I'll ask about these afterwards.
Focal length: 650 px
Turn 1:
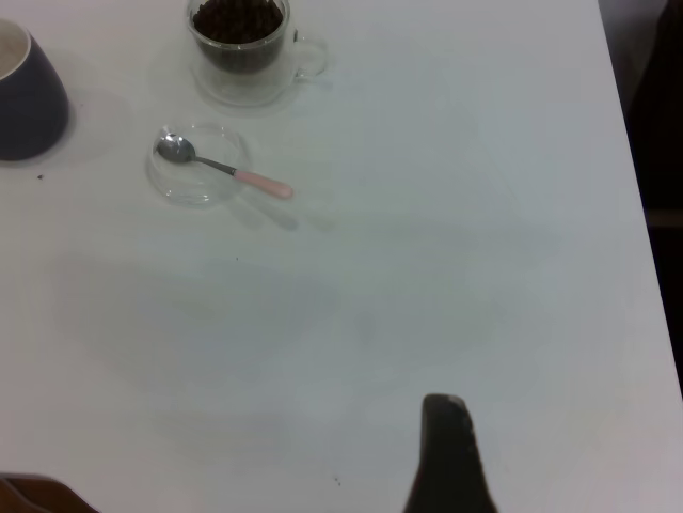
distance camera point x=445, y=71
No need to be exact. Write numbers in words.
Sixty centimetres.
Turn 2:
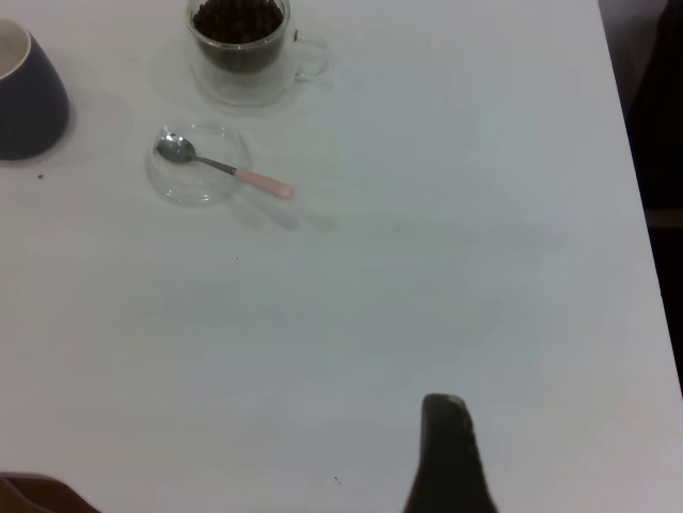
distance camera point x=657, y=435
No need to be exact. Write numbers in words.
Forty-five centimetres.
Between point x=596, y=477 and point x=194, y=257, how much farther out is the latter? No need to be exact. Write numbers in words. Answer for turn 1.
Seven centimetres.
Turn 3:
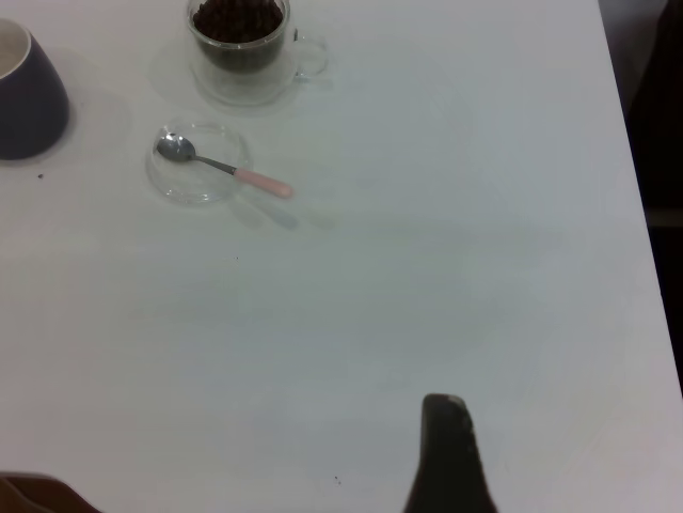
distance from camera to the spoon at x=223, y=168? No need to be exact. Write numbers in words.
Fifty-three centimetres.
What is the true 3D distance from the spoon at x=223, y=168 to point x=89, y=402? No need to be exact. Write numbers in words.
Twenty-one centimetres.
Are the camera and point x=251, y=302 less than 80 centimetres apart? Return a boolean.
True
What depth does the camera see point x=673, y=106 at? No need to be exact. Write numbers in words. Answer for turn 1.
Eighty-eight centimetres.
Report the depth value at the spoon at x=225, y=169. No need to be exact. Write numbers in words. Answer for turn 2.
Fifty-two centimetres.
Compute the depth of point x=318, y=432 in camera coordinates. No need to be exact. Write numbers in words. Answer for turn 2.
Forty-five centimetres.
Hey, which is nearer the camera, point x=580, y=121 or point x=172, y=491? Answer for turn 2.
Point x=172, y=491.
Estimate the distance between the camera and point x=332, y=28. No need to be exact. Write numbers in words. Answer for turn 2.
Sixty-two centimetres.
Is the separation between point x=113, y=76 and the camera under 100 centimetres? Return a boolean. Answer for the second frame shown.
True
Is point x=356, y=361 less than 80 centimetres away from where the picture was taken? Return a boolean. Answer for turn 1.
True
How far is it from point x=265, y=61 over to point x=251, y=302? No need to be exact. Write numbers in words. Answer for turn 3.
Twenty-two centimetres.
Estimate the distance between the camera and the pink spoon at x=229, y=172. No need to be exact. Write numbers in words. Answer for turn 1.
Fifty-four centimetres.
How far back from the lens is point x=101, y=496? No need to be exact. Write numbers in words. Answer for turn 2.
Forty-two centimetres.
